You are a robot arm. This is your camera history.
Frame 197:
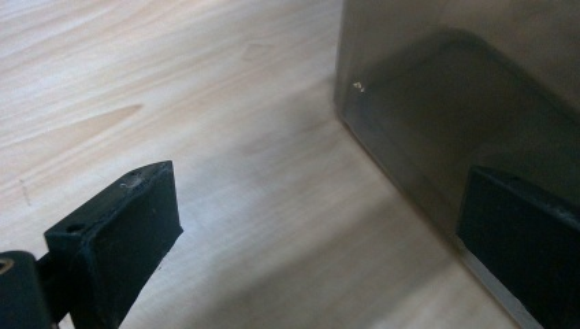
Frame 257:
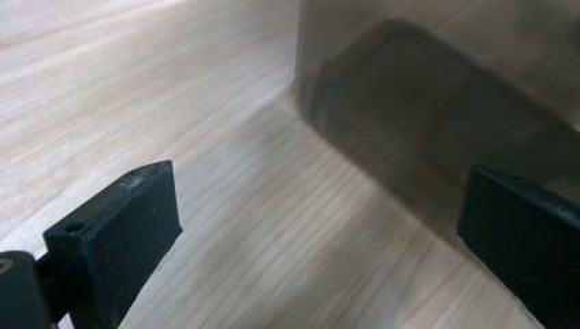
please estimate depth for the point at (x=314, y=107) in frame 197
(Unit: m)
0.166 m.
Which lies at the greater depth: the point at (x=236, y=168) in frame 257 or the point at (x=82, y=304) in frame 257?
The point at (x=236, y=168) in frame 257.
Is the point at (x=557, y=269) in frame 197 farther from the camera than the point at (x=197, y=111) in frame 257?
Nope.
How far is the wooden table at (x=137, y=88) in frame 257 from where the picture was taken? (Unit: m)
0.152 m.
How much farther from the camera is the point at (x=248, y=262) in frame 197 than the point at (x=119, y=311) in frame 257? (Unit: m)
0.066 m.
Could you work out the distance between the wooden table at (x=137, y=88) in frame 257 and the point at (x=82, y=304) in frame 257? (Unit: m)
0.122 m.
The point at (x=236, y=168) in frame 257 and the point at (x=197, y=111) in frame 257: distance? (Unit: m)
0.038 m.
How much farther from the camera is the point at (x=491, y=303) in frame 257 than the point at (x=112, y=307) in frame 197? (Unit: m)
0.065 m.
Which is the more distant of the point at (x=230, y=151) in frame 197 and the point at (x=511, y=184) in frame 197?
The point at (x=230, y=151) in frame 197.
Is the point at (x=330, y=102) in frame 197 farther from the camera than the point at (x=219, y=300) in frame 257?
Yep.
